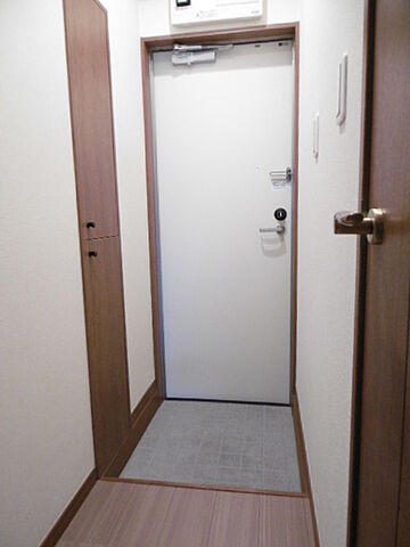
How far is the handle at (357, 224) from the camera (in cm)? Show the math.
Opposite edges: (333, 226), (385, 226)
Physical size ≈ 7.0 cm
Size in the image = 385 − 333 = 52 px
Focal length ≈ 380 px
Depth = focal length × physical size ÷ size in the image = 380 × 7.0 ÷ 52 = 51.2 cm
